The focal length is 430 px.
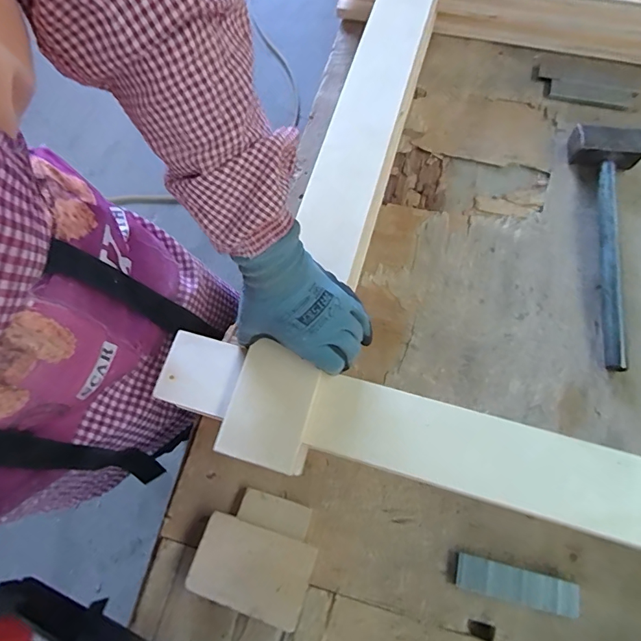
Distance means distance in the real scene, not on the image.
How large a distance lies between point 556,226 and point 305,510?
45.1 centimetres

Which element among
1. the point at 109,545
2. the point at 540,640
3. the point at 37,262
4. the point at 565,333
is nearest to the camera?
the point at 37,262

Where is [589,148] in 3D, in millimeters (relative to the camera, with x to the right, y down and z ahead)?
(335, -214, 539)

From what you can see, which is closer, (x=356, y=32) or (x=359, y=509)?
(x=359, y=509)

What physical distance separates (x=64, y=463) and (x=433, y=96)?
2.097 feet

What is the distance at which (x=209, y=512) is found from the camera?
439 millimetres

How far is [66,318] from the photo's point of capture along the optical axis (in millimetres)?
333

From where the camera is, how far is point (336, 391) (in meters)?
0.40

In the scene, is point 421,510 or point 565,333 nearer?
point 421,510

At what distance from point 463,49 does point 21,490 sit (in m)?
0.78

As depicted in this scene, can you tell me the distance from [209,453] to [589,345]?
433mm

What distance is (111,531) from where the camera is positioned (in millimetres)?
1033

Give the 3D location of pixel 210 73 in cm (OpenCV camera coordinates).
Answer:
(-6.7, -14.9, 26.2)

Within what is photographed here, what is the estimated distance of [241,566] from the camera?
39.8 cm

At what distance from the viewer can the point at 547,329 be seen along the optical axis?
497mm

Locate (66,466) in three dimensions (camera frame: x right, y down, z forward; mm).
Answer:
(-237, 136, 404)

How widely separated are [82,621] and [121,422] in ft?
0.58

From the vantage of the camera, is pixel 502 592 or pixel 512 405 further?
pixel 512 405

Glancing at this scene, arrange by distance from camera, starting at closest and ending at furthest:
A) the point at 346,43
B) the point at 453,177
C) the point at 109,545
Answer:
1. the point at 453,177
2. the point at 346,43
3. the point at 109,545

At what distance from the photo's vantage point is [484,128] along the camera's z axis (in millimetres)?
590

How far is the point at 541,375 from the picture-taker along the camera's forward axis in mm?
474

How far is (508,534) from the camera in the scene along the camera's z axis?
41.6cm

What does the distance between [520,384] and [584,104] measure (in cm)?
41.5
